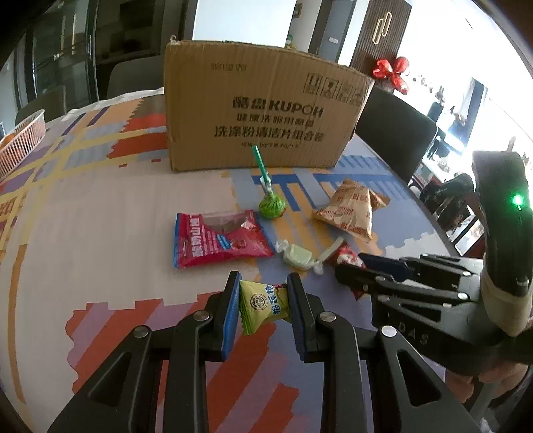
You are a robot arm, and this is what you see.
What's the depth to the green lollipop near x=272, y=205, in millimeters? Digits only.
190
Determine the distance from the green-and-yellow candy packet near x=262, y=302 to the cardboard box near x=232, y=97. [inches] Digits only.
7.0
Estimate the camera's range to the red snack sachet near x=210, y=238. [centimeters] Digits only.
16.0
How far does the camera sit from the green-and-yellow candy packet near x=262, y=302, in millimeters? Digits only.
103
